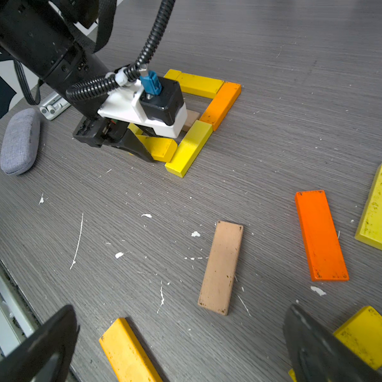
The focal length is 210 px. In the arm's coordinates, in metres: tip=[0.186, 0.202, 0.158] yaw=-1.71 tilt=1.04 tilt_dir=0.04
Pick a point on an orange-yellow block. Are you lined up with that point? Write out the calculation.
Orange-yellow block: pixel (128, 350)
Going straight down, the gripper lands at: (228, 324)
Gap right in the picture ≈ -0.102 m
Gap up in the picture ≈ -0.021 m
Picture right, in the arm's axes = (cos(yaw), sin(yaw)) = (cos(-1.71), sin(-1.71)) = (-0.139, -0.990)
Picture up, in the arm's axes = (-sin(yaw), cos(yaw)) = (0.990, -0.139)
Move = gap right × picture right + gap up × picture up = -0.102 × (-0.139, -0.990) + (-0.021) × (0.990, -0.139) = (-0.007, 0.104) m
New position = tip + move = (0.186, 0.202) + (-0.007, 0.104) = (0.179, 0.306) m
Length of the move = √((-0.007)² + 0.104²) = 0.104 m
Lined up (within 0.02 m)? 0.104 ≥ 0.02, so no
